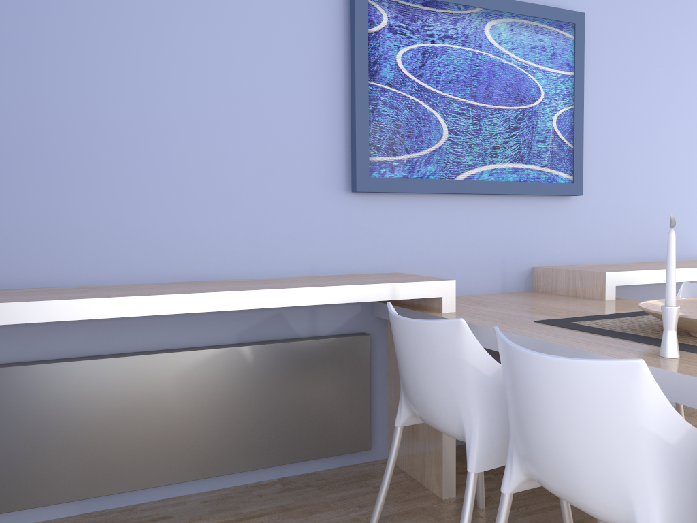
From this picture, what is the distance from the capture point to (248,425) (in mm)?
2380

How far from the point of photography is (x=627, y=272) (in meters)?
2.65

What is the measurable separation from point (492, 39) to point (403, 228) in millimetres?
970

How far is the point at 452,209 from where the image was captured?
111 inches

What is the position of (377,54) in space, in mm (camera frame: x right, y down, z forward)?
(122, -874, 2544)

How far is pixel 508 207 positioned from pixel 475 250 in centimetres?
28

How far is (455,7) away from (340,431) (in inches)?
75.6

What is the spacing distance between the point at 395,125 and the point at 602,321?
46.1 inches

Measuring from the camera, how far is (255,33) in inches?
94.6

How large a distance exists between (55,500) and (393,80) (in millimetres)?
2075

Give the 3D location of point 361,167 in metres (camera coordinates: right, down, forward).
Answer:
(0.06, -0.39, 2.54)

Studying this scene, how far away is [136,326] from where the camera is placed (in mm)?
2270

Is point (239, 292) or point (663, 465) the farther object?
point (239, 292)

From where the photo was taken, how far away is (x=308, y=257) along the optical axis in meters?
2.54

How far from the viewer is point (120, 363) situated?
2.18 m

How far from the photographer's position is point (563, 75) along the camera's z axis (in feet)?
9.69

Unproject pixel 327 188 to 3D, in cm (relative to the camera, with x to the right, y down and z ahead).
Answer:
(-9, -31, 255)

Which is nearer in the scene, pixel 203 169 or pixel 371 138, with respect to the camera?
pixel 203 169

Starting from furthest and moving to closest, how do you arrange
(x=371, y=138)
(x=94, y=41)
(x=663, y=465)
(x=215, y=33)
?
(x=371, y=138) → (x=215, y=33) → (x=94, y=41) → (x=663, y=465)

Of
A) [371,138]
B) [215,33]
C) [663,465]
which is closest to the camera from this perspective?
[663,465]

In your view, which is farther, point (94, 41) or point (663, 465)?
point (94, 41)

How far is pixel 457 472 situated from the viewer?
2560 millimetres

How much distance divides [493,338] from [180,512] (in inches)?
51.8
